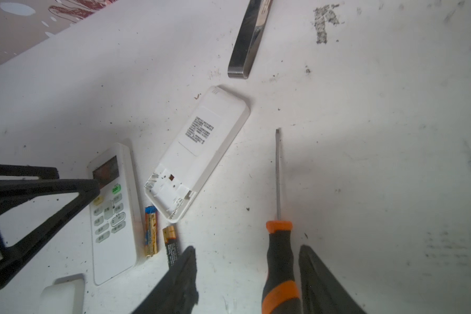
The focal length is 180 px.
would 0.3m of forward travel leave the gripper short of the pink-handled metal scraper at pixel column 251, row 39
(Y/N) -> N
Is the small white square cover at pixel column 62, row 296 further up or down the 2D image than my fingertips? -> down
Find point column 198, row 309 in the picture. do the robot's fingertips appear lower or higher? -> higher
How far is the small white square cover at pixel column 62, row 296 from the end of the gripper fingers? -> approximately 22cm
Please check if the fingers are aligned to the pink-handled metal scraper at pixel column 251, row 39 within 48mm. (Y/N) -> N
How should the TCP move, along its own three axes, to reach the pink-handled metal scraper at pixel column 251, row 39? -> 1cm right / 10cm up / 15cm forward
